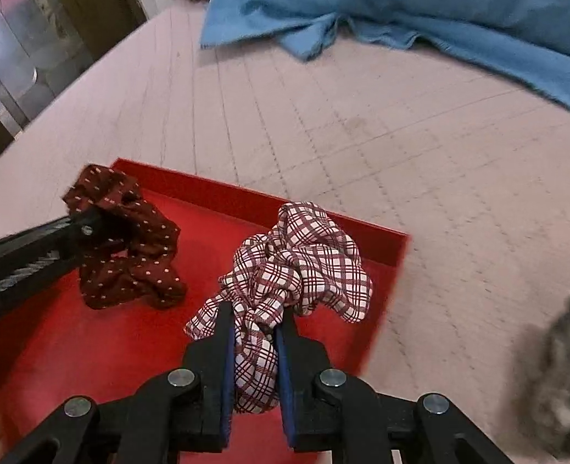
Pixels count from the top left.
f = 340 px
<question>How far back from the lens is the spot at pixel (480, 259)?</question>
<answer>19.1 centimeters.</answer>
<question>How far back from the lens is the spot at pixel (234, 286)?</question>
<answer>12.8 centimeters.</answer>
<question>How far back from the lens is the spot at pixel (104, 179)?</question>
<answer>16.2 centimeters.</answer>
<question>How far back from the lens is the spot at pixel (324, 18)?</question>
<answer>36.5 centimeters.</answer>
<question>How far back from the lens is the spot at pixel (30, 244)?</question>
<answer>9.5 centimeters.</answer>
